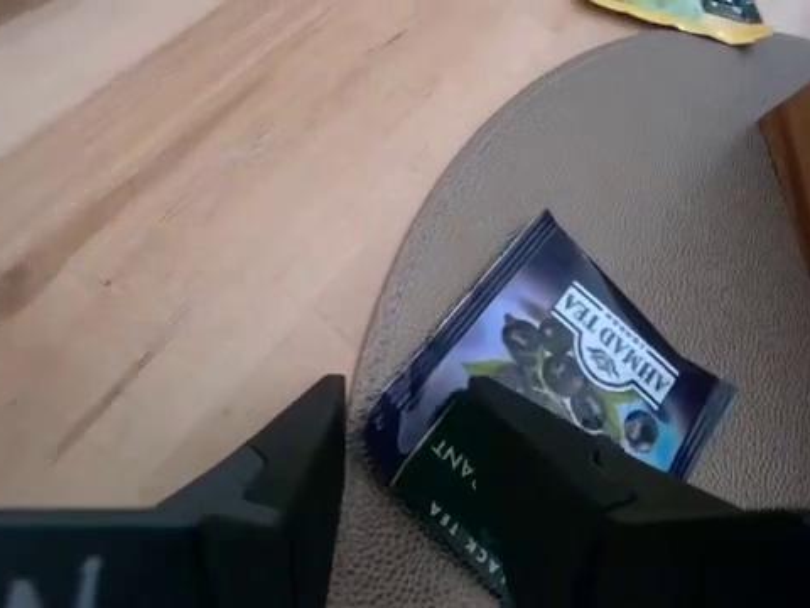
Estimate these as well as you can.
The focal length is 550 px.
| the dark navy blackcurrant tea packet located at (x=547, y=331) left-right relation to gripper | right |
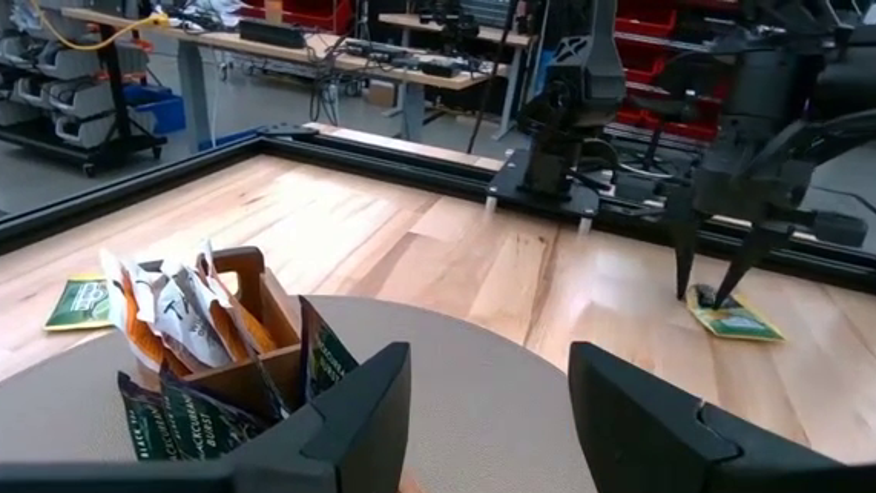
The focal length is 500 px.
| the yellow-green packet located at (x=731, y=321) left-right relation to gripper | right |
